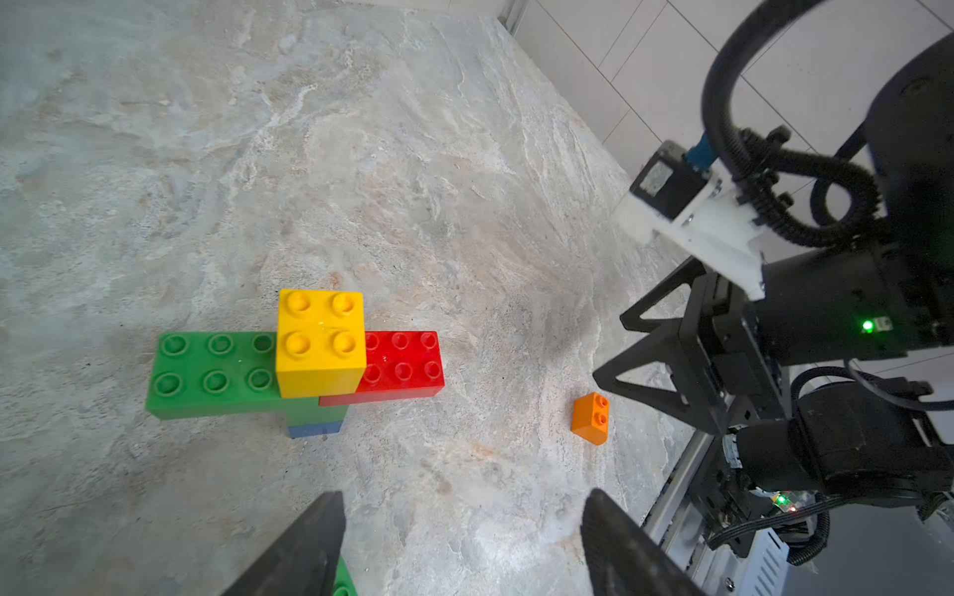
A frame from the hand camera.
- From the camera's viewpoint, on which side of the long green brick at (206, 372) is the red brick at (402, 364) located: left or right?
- Right.
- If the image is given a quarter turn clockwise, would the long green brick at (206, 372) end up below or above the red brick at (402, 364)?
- Above.
